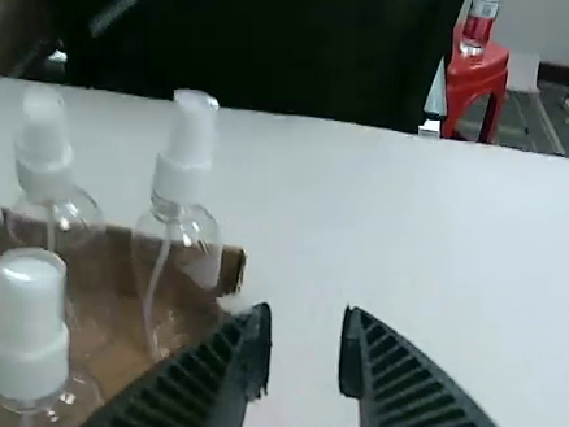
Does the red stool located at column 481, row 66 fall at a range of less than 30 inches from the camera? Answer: no
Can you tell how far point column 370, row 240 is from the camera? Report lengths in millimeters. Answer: ~408 millimeters
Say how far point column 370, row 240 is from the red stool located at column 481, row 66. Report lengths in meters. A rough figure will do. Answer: ~0.91 meters
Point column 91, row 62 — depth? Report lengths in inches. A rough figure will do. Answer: ~25 inches
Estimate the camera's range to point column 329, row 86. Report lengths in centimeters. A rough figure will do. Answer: ~62 centimeters
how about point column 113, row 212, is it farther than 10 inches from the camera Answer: yes
